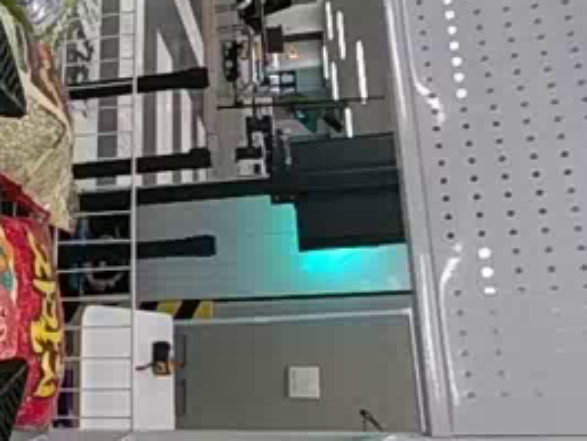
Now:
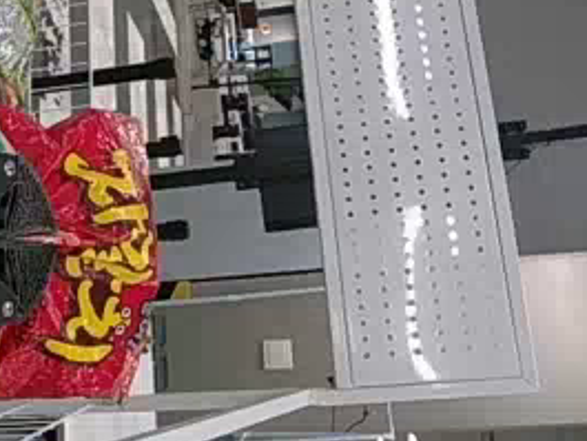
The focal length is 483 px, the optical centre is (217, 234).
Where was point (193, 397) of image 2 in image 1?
[249, 438]
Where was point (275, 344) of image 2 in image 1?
[302, 371]
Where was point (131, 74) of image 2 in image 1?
[161, 83]
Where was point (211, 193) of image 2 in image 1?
[242, 207]
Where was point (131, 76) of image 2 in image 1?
[161, 85]
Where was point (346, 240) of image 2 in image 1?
[443, 250]
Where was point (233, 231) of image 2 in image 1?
[261, 250]
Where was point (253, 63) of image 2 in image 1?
[277, 87]
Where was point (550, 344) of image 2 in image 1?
out of view
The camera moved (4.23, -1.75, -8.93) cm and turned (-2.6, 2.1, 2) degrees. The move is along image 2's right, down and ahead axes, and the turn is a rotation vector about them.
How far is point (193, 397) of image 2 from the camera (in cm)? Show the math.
In image 1: (249, 438)
Lens distortion: small
Without the rotation = (249, 438) rotated by (2.6, -2.1, -2) degrees = (237, 411)
Shift in x = 237 - 193 = 44 px
Pixels from centre = 237 - 217 = 20 px
Depth = (focal length * move right - pixels from centre * move ahead) / shift = (483 * 4.23 - 20 * (-8.93)) / 44 = (2043.09 - (-178.6)) / 44 = 2221.69 / 44 = 50.5 cm
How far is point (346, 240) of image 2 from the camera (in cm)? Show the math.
In image 1: (443, 250)
Lens distortion: small
Without the rotation = (443, 250) rotated by (2.6, -2.1, -2) degrees = (422, 221)
Shift in x = 422 - 346 = 76 px
Pixels from centre = 422 - 217 = 205 px
Depth = (focal length * move right - pixels from centre * move ahead) / shift = (483 * 4.23 - 205 * (-8.93)) / 76 = (2043.09 - (-1830.65)) / 76 = 3873.74 / 76 = 51.0 cm
